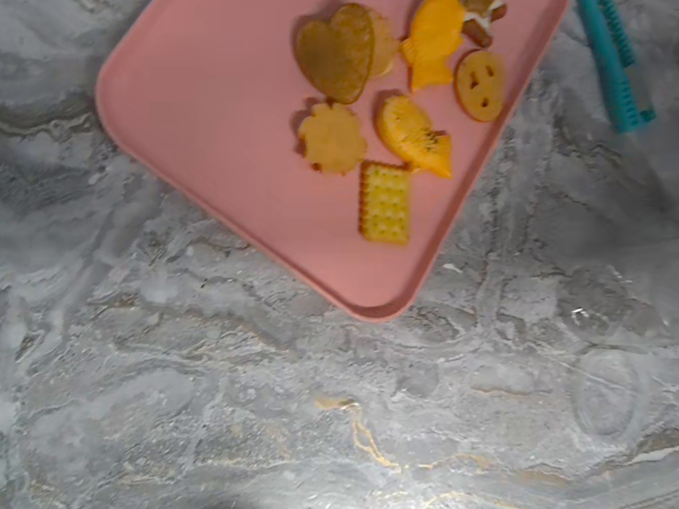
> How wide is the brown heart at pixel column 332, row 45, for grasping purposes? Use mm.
About 48 mm
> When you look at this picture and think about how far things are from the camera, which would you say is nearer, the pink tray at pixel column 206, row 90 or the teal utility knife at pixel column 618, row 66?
The pink tray
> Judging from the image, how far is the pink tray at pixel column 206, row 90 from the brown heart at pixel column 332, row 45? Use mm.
About 80 mm
